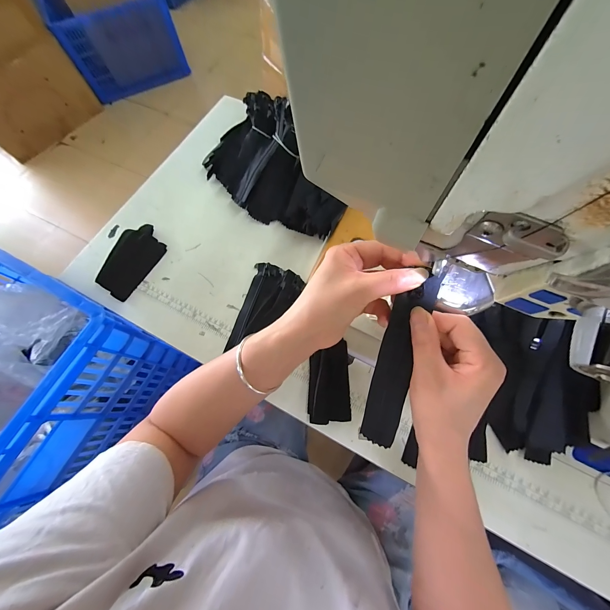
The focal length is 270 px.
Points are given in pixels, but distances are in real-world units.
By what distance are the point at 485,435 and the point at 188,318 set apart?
0.477m

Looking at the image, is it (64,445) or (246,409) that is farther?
(64,445)

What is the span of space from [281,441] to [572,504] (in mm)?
438

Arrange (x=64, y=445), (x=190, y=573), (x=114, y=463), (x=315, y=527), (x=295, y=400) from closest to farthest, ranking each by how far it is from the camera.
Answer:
1. (x=190, y=573)
2. (x=114, y=463)
3. (x=315, y=527)
4. (x=295, y=400)
5. (x=64, y=445)

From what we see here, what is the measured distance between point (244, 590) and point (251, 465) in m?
0.273

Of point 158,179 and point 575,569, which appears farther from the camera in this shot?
point 158,179

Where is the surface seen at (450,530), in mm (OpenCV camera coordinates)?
(121, 187, 221)

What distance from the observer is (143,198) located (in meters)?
0.547

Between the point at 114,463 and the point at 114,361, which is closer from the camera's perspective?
the point at 114,463

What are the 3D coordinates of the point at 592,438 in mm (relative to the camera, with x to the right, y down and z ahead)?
(357, 167, 331)

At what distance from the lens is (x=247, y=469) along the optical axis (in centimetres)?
44.6

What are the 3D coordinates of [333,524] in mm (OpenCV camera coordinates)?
(38, 299, 364)

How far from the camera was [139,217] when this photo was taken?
1.736ft

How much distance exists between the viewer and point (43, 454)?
1.391 ft

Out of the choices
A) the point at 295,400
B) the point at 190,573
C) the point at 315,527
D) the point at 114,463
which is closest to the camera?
the point at 190,573

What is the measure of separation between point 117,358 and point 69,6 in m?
2.354

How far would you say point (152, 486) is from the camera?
9.63 inches

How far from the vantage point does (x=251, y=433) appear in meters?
0.531

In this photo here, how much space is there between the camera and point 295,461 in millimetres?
515

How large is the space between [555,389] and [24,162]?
2800 mm

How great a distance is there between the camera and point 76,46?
62.83 inches

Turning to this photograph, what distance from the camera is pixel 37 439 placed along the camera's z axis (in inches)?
16.40

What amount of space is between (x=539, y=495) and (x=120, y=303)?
2.227ft
